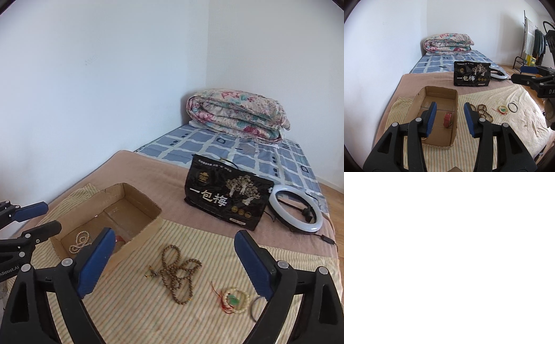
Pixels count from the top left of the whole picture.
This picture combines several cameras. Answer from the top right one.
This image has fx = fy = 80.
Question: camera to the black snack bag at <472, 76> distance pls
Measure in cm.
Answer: 48.3

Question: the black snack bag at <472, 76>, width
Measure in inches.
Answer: 6.0

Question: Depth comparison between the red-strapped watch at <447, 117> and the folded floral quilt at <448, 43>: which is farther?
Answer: folded floral quilt

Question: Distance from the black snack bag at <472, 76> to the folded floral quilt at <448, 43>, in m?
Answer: 0.812

